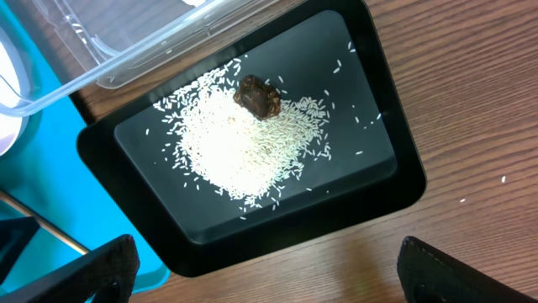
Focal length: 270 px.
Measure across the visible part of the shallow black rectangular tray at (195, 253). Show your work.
Real span ≈ 27.3 cm
Opposite edges: (107, 190), (395, 90)
Span in pixels = √((395 − 107)² + (190 − 90)²) = 305 px
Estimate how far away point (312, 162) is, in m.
0.27
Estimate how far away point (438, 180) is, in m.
0.27
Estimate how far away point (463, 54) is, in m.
0.22
